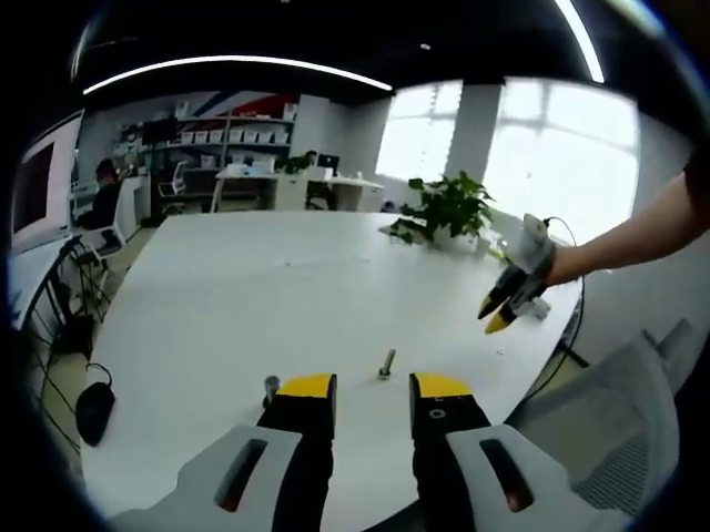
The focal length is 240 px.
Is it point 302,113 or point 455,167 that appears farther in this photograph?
point 302,113

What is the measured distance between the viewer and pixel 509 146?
2.022m

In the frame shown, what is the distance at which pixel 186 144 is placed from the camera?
10.383 ft

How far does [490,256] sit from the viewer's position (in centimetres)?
112.7

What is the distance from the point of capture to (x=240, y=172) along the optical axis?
247.0cm

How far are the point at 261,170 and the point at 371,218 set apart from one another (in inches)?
88.15

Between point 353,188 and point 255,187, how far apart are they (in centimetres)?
199.6

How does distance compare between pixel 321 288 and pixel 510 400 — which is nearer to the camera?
pixel 510 400

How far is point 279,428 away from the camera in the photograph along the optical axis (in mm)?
62

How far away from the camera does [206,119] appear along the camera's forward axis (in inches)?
126.41

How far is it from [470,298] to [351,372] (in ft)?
1.487

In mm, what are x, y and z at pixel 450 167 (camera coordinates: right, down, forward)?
(1062, -1339, 2735)

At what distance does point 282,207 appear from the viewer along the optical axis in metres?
2.725

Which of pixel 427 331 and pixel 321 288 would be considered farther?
pixel 321 288

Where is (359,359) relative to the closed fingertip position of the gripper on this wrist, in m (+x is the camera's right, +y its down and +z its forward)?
(-0.013, 0.097, 0.244)

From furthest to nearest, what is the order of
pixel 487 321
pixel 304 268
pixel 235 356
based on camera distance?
pixel 304 268 > pixel 487 321 > pixel 235 356

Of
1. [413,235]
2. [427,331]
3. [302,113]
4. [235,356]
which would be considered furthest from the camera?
[302,113]

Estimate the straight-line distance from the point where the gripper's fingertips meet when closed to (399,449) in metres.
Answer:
0.206

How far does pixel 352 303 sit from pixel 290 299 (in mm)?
137

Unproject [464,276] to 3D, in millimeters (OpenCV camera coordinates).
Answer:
(338, 22, 794)

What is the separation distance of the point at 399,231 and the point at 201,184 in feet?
15.620

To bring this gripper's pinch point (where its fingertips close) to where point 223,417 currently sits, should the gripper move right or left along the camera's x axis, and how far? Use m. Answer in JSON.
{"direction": "left", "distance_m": 0.182}

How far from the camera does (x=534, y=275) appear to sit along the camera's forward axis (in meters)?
0.285

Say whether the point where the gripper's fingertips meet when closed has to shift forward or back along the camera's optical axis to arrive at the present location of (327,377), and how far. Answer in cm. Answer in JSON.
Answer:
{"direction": "back", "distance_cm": 2.4}

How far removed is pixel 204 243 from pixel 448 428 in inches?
32.48

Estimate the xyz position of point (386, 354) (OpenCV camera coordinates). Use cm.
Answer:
(3.0, 14.6, 39.1)

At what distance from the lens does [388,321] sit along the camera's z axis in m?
0.478
